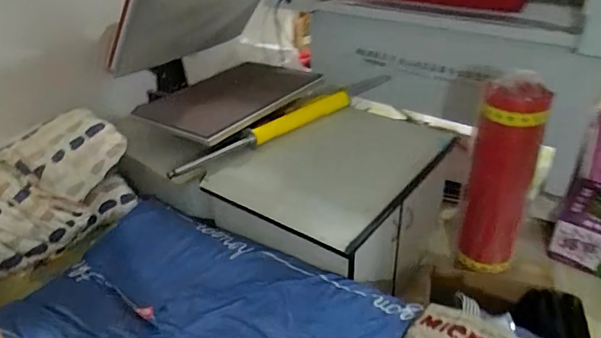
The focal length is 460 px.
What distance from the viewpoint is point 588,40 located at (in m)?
1.557

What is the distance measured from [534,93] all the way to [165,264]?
45.62 inches

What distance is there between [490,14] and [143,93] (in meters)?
1.425

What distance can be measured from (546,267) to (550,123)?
0.631m

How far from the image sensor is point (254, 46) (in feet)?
8.520

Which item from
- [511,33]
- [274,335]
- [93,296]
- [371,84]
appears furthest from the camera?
[371,84]

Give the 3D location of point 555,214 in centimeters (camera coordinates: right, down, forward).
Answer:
(101.2, 18.1, 184.4)

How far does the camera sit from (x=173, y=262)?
4.572ft

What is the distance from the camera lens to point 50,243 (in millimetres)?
1381

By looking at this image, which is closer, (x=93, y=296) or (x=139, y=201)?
(x=93, y=296)

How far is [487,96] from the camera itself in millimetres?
1324

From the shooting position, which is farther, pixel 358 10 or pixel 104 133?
pixel 358 10

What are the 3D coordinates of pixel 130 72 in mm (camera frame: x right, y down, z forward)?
(-715, -405, 1948)

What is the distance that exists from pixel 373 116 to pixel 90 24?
121.1 centimetres

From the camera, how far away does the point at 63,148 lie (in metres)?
1.467

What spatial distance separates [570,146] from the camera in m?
2.027

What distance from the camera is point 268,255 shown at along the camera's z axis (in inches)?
52.38

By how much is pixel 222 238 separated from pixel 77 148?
517mm

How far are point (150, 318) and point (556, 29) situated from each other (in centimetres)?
161.3

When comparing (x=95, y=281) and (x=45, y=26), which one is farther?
(x=45, y=26)

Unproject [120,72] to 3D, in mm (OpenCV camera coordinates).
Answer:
(-757, -403, 1950)

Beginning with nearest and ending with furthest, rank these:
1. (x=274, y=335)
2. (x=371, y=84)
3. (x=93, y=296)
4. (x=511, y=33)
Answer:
(x=274, y=335) < (x=93, y=296) < (x=511, y=33) < (x=371, y=84)

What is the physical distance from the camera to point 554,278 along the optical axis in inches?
67.94
